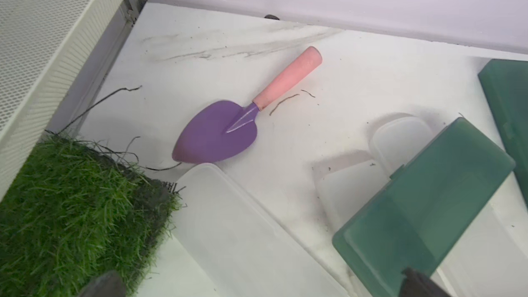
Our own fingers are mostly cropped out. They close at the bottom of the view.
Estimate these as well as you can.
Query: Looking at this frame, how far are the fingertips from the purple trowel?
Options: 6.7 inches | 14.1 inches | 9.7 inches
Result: 9.7 inches
